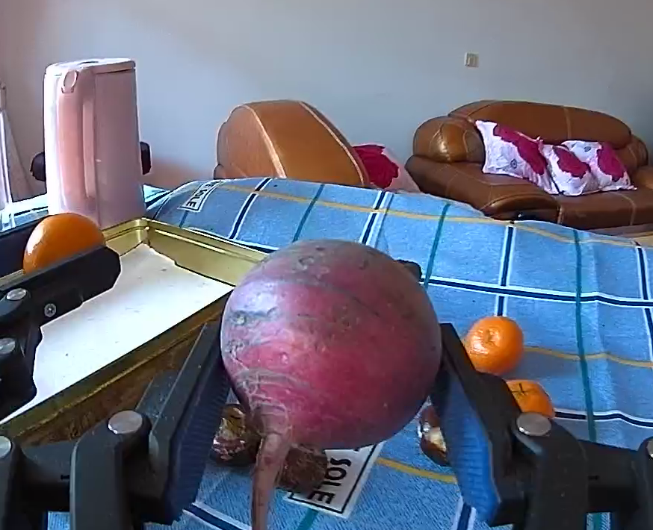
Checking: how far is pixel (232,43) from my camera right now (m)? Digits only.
2.33
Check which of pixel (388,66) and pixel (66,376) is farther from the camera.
pixel (388,66)
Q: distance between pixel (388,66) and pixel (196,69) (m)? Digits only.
1.16
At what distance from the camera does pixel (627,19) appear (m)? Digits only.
2.88
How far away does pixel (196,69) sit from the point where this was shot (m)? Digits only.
2.33
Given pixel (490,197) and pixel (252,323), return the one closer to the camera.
pixel (252,323)
